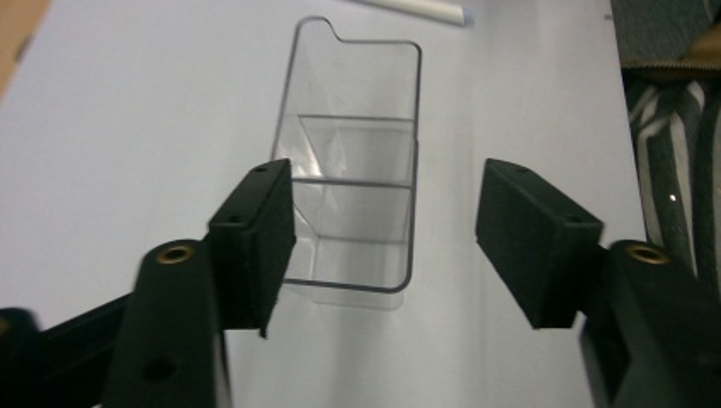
Operator: Does the point at 62,82 lie beyond 160 millimeters of the camera?
Robot: yes
Operator: Next, the distance between the point at 630,75 and the point at 533,311. Use millimeters. Leave out the unit.
Robot: 305
Operator: Checking: how far is the point at 533,311 from my camera right now? Use millimeters. Leave out the unit.
Robot: 85
Operator: So how far away from us is the point at 505,216 in this picture? Use millimeters. Leave out the unit.
Robot: 94
Operator: What is the distance between the point at 505,216 and the point at 536,46, measured point to point? Use millimeters. Leave out the unit.
Robot: 245
Operator: is the point at 121,167 further away than 400 millimeters from cam
Robot: no
Operator: What's the distance to the point at 536,46 from the camera position? Use millimeters. Leave out the unit.
Robot: 282
